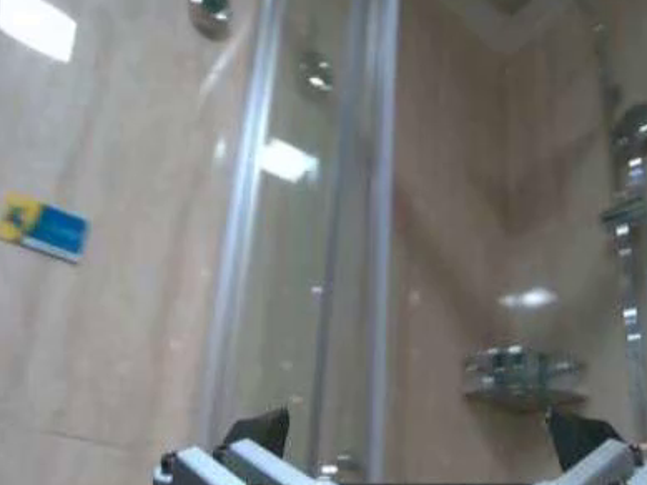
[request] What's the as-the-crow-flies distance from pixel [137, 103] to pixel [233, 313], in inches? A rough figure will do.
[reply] Looks like 15 in.
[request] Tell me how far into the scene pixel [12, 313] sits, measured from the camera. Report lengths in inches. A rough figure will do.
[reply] It's about 39 in away.
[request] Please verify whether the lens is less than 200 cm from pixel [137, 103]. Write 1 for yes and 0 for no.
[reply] 1
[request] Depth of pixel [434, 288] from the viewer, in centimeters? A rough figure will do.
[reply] Its depth is about 133 cm.
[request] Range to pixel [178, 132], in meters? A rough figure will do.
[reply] Roughly 1.21 m from the viewpoint.
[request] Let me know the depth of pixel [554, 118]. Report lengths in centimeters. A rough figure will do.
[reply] 158 cm or so.
